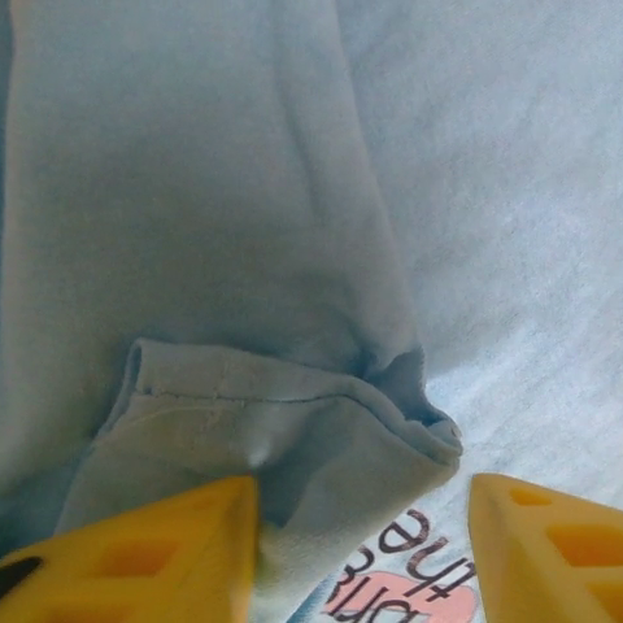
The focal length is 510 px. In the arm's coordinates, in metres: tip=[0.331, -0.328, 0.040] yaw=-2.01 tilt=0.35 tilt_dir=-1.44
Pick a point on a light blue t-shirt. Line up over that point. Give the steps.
Light blue t-shirt: pixel (557, 195)
Going straight down, the gripper lands at: (363, 497)
Error right in the image ≈ 0.051 m
Error up in the image ≈ 0.053 m
Image right, in the arm's axes = (cos(yaw), sin(yaw)) = (cos(-2.01), sin(-2.01)) = (-0.425, -0.905)
Image up, in the arm's axes = (-sin(yaw), cos(yaw)) = (0.905, -0.425)
Move = error right × image right + error up × image up = 0.051 × (-0.425, -0.905) + 0.053 × (0.905, -0.425) = (0.026, -0.069) m
Target = tip + move = (0.331, -0.328) + (0.026, -0.069) = (0.357, -0.397) m
Distance to move = √(0.026² + (-0.069)²) = 0.074 m
Lined up already (within 0.02 m)? 0.074 ≥ 0.02, so no
